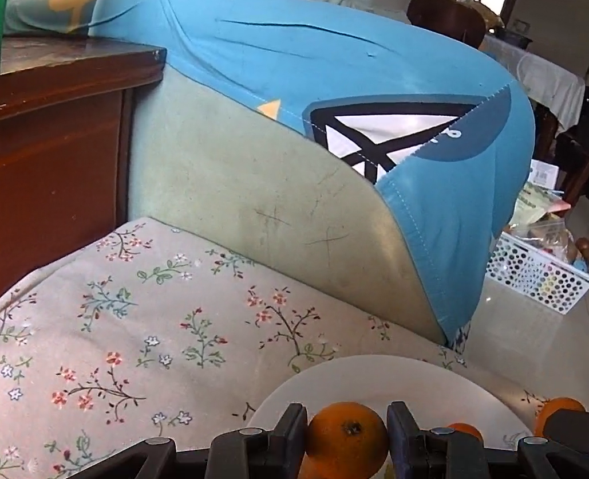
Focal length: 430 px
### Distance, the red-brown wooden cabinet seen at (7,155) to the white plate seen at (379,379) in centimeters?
Estimated: 29.4cm.

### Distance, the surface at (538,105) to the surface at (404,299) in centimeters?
Estimated: 241.0cm.

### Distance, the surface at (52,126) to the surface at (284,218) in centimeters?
Estimated: 19.4cm.

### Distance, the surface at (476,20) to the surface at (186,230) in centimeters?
Estimated: 183.5cm.

